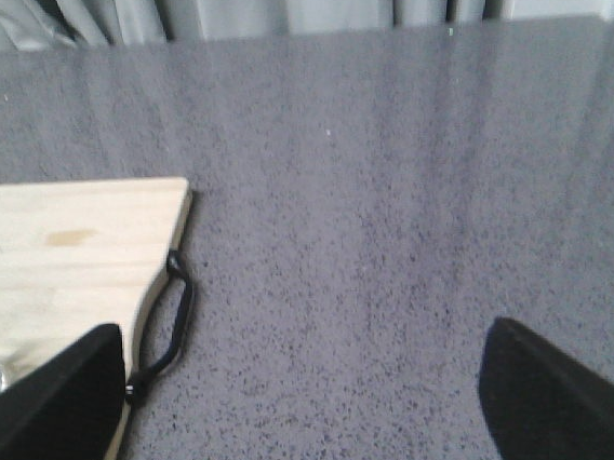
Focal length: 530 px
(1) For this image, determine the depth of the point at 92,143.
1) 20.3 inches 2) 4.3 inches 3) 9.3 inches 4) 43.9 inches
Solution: 1
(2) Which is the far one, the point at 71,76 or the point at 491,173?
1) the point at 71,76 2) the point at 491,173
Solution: 1
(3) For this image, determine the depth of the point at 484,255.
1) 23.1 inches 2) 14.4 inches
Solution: 2
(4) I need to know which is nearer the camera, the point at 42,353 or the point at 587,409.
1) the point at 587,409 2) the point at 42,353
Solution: 1
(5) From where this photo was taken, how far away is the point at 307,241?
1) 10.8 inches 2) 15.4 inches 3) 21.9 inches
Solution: 2
